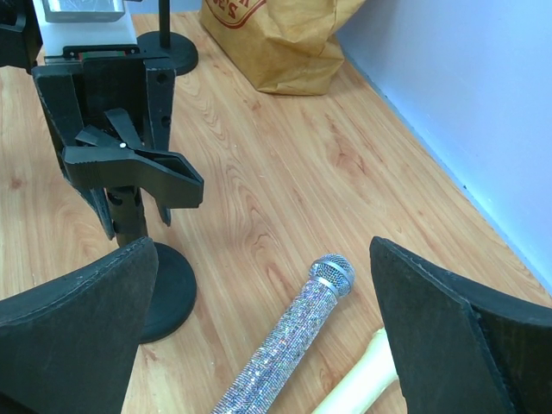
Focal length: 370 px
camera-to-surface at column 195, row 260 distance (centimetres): 42.3
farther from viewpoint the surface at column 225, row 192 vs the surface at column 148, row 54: surface at column 225, row 192
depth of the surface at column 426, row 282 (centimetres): 10.2
